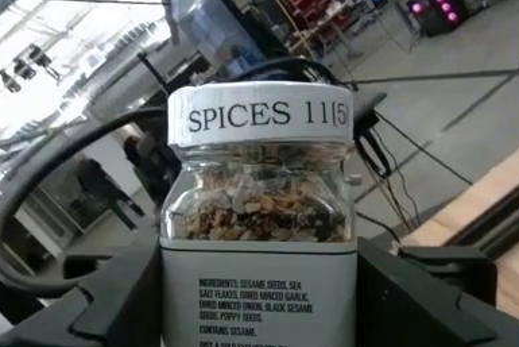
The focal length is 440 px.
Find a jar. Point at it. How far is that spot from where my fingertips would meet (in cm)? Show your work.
Where the fingertips would meet: at (257, 254), depth ≈ 10.9 cm
Jar: at (258, 245), depth ≈ 8.7 cm
Ahead = object depth - fingertip depth = 8.7 - 10.9 = -2.2 cm
Right of the fingertips ≈ -0.2 cm
Down from the fingertips ≈ -0.6 cm
Distance = √(ahead² + right² + down²) = √((-2.2)² + (-0.2)² + (-0.6)²) = 2.3 cm
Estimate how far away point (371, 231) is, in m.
2.548
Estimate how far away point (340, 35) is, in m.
5.232
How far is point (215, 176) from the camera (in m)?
0.092
